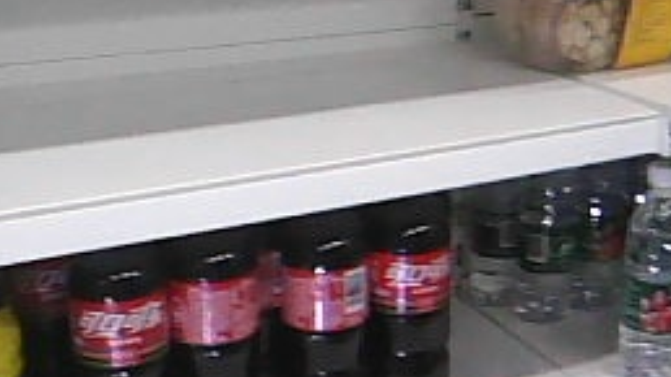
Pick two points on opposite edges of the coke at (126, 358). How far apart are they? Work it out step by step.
True size ≈ 6.7 cm
Endpoints: (78, 364), (164, 355)
Apparent size = √((164 − 78)² + (364 − 355)²) = 86 px
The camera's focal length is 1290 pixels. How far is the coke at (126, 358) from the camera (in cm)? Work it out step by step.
Depth = focal length × true size ÷ apparent size = 1290 × 6.7 ÷ 86 = 100.5 cm
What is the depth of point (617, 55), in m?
1.232
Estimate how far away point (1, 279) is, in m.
1.028
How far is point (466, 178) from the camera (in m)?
1.007
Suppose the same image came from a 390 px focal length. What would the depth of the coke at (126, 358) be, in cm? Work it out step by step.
Depth = focal length × true size ÷ apparent size = 390 × 6.7 ÷ 86 = 30.4 cm
